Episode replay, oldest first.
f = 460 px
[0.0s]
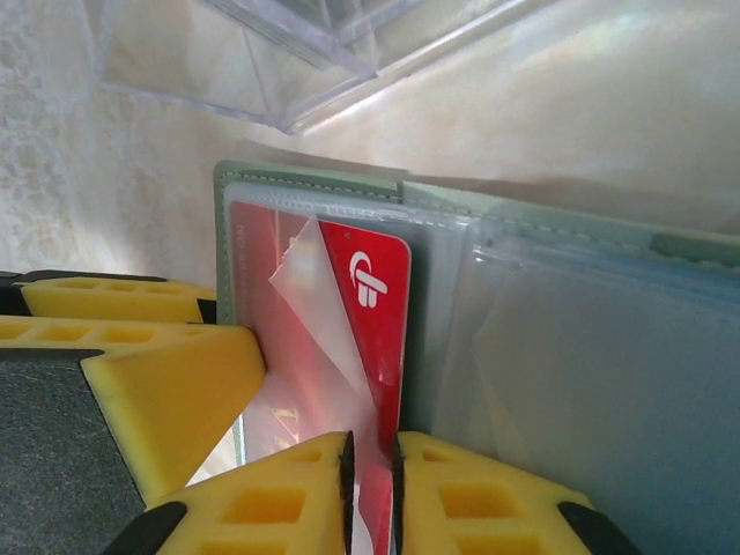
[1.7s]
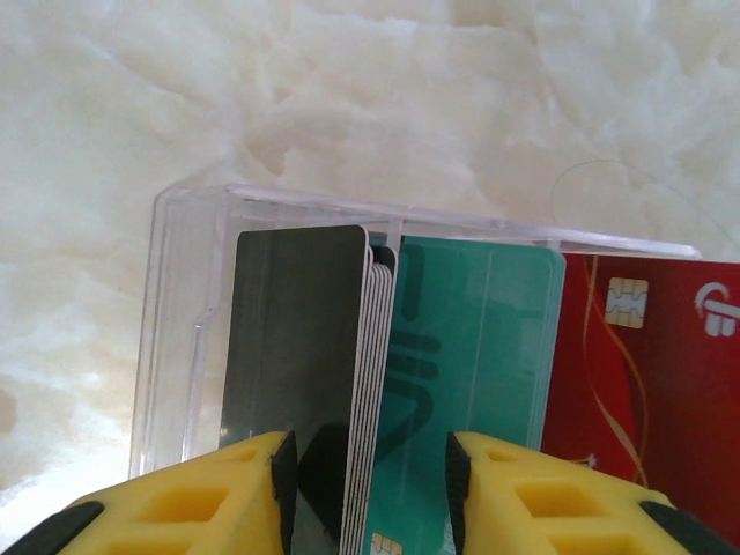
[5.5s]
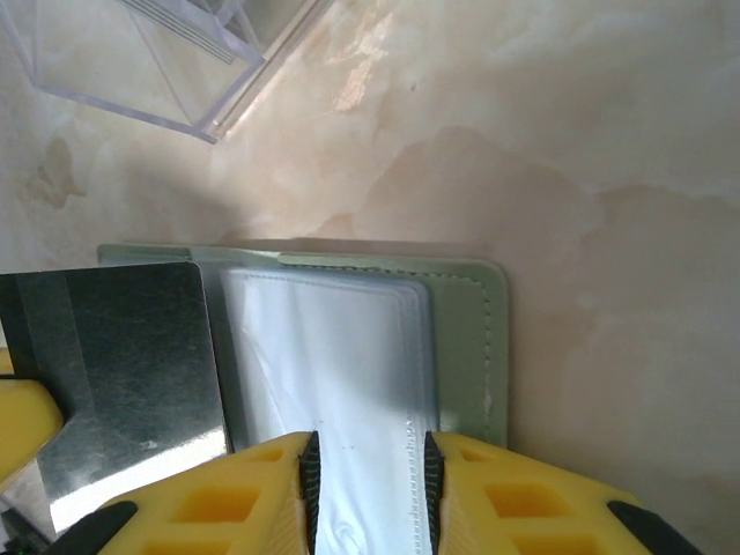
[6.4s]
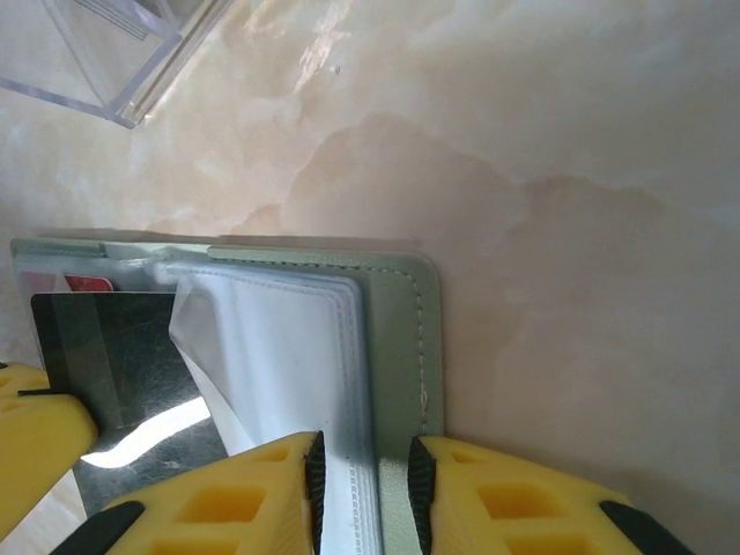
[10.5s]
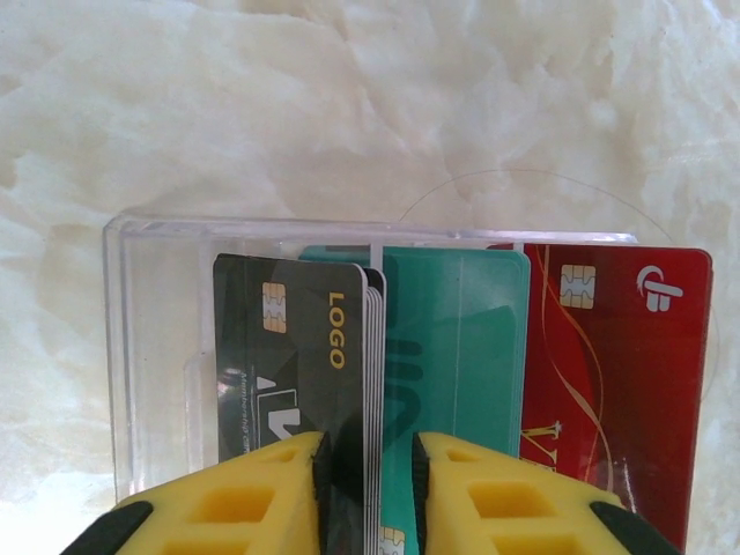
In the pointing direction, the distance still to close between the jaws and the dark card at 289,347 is 1.1 cm.
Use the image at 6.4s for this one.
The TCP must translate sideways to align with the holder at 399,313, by 0.5 cm right.
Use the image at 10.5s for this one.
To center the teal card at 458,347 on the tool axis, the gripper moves 1.8 cm right and 1.9 cm up.
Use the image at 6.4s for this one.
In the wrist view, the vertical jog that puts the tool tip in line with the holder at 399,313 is 2.9 cm up.
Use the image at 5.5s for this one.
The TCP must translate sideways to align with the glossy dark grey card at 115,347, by 6.9 cm left.
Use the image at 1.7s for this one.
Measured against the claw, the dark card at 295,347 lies left.
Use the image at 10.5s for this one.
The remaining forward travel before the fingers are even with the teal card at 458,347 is 1.1 cm.
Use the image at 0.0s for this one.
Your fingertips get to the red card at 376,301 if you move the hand 0.1 cm right, 3.3 cm up and 0.5 cm forward.
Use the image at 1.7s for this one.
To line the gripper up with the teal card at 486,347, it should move 2.2 cm right and 2.2 cm up.
